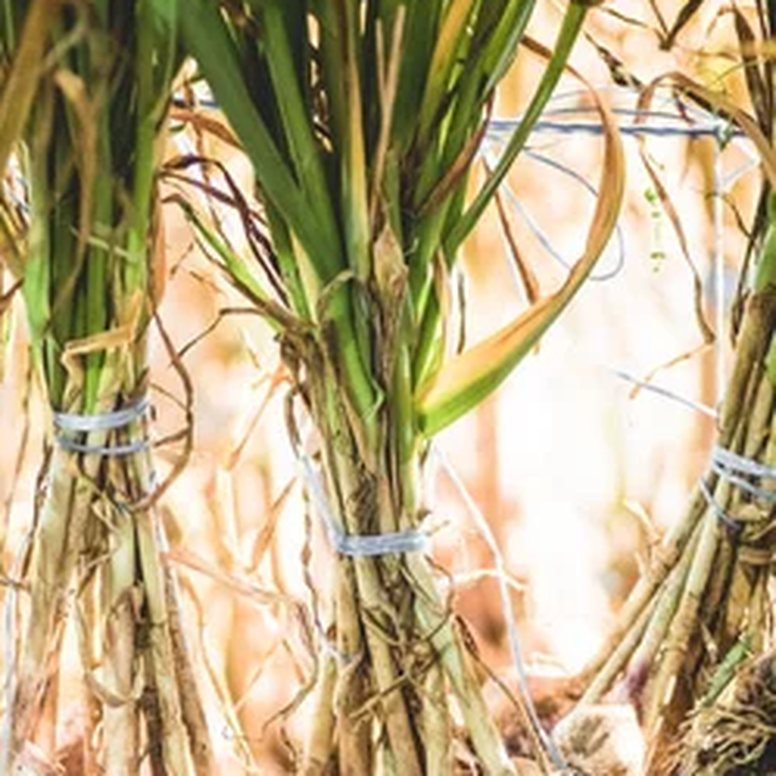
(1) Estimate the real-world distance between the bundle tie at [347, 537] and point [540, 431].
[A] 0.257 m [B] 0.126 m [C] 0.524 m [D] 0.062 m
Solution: [A] 0.257 m
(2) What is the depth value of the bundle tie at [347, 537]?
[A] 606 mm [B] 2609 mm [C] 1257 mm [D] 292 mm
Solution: [C] 1257 mm
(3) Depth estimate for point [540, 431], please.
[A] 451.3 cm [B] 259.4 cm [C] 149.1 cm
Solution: [C] 149.1 cm
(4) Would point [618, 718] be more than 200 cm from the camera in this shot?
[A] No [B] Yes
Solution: [A] No
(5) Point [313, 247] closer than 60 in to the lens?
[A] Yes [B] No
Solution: [A] Yes
